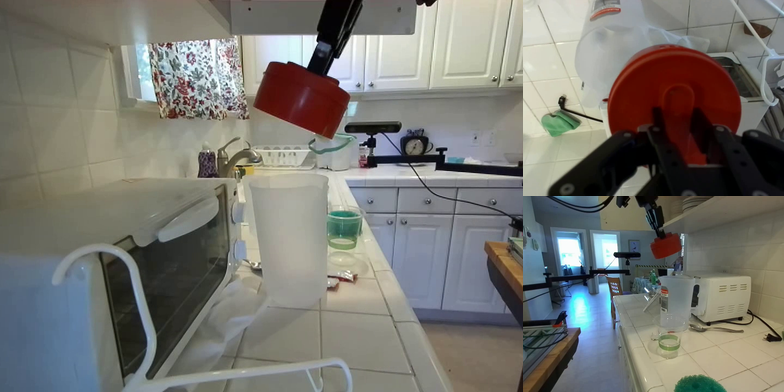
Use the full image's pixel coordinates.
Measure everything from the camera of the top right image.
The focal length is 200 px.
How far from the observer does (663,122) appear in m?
0.139

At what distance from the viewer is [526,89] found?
1.896ft

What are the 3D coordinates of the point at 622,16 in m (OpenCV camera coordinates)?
(-0.044, -0.115, 0.282)

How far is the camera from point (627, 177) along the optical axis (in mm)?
118

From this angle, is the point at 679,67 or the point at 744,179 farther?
the point at 679,67

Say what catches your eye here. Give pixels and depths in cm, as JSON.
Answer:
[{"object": "lid", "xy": [635, 89], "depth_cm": 16.2}, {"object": "pitcher", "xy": [607, 57], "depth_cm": 28.5}]

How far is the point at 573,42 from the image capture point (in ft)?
1.609

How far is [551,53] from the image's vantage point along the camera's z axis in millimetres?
505

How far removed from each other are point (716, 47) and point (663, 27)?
15.9 centimetres

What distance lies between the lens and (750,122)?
0.459 metres

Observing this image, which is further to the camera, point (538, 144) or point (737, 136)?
point (538, 144)

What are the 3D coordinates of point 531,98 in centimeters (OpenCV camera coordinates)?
(-38.3, 0.2, 60.4)

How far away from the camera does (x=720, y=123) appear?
182mm

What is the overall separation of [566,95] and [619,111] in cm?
50.6

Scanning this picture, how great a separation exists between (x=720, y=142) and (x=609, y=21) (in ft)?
0.757

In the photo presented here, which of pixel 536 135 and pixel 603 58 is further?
pixel 536 135

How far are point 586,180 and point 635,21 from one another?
0.246 meters

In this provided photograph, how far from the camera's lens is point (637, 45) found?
277mm
